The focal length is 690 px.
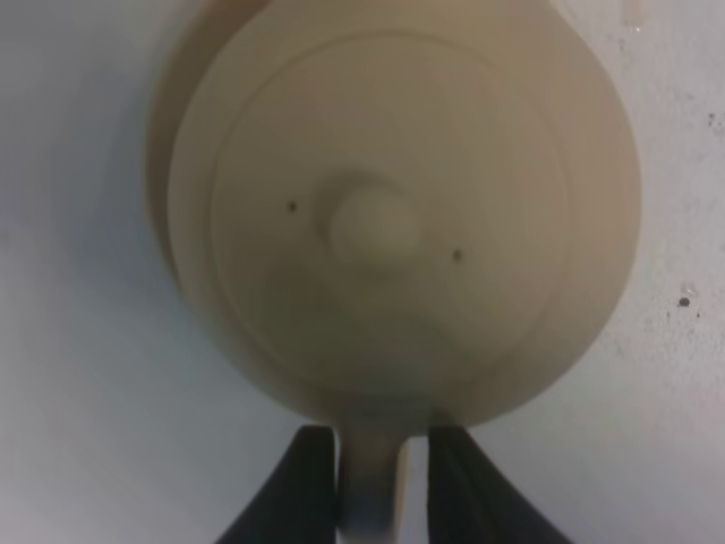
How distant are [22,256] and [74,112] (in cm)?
4.2

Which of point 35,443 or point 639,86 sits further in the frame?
point 35,443

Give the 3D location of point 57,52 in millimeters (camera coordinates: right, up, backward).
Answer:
(-76, 54, -174)

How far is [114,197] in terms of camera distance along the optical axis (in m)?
0.182

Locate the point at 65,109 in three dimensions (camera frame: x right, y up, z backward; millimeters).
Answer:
(-75, 41, -178)

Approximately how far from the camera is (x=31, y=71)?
0.176 m

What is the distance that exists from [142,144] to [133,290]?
40 mm

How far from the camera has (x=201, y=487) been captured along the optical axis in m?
0.202

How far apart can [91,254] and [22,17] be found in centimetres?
6.1

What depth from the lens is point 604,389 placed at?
18.5 centimetres

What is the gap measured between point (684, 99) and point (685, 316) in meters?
0.055

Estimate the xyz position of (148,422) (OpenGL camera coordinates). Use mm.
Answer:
(-60, -44, -198)

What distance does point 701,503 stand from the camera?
19.0 centimetres

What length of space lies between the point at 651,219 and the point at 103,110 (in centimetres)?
14.1

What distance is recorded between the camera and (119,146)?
0.179 meters

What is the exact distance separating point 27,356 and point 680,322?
177 millimetres

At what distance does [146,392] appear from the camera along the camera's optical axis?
0.643ft

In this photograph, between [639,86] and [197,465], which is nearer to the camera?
[639,86]

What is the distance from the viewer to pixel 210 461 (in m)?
0.199

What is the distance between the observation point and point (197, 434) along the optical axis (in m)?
0.198
